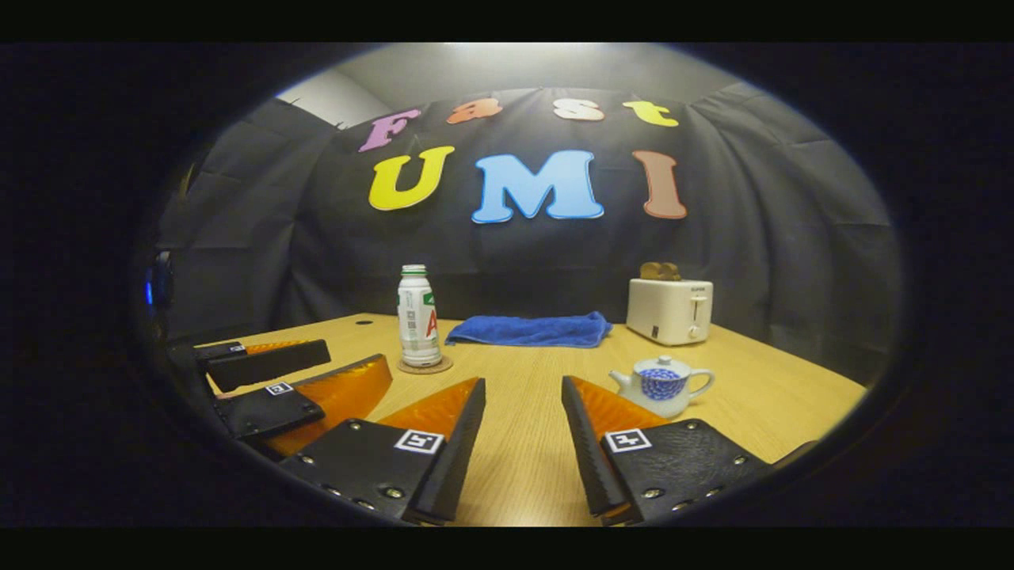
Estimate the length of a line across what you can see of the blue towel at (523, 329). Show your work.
Actual size ≈ 37.1 cm
Edge pixels: (452, 329), (611, 329)
Size in the image = 611 - 452 = 159 px
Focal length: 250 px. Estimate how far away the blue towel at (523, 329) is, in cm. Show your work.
Distance from the camera = focal length * actual size / size in the image = 250 * 37.1 / 159 = 58.3 cm
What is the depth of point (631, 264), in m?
0.64
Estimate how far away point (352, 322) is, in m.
0.69
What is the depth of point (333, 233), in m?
0.79
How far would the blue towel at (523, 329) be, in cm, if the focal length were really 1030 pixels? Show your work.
Distance from the camera = focal length * actual size / size in the image = 1030 * 37.1 / 159 = 240.3 cm
